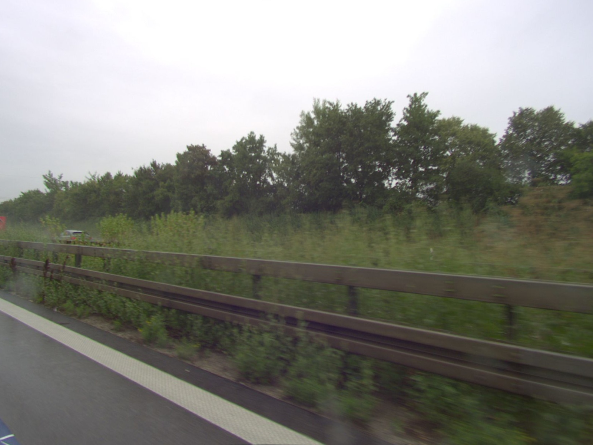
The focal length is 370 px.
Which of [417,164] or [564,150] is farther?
[417,164]

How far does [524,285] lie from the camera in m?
2.70

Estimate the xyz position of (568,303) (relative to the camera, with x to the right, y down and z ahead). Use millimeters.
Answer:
(1740, 504, 2514)

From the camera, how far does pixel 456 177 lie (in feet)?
91.6

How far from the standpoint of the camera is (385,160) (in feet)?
106

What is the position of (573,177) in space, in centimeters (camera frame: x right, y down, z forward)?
(1682, -266, 2388)

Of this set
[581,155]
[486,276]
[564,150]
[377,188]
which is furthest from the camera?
[377,188]

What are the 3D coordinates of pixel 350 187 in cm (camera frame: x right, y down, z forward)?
(552, -356, 3866)

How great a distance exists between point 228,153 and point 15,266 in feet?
128

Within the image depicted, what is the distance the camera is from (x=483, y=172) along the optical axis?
90.6ft

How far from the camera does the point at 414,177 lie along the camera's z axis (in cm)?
3039

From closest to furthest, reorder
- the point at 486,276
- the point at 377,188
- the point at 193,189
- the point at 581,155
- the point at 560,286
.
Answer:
1. the point at 560,286
2. the point at 486,276
3. the point at 581,155
4. the point at 377,188
5. the point at 193,189

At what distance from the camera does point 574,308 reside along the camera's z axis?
2483 mm

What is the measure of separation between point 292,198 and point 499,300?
33795 mm

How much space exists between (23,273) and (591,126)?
33975 mm

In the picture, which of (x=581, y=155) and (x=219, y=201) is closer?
(x=581, y=155)

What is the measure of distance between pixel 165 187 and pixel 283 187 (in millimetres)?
18342

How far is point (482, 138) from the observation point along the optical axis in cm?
3086

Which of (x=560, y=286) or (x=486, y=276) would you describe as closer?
(x=560, y=286)

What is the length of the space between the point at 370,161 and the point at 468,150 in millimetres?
7503

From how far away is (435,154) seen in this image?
31.5m

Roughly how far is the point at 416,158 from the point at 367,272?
28464 millimetres

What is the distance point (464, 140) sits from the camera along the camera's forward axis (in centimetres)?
2961
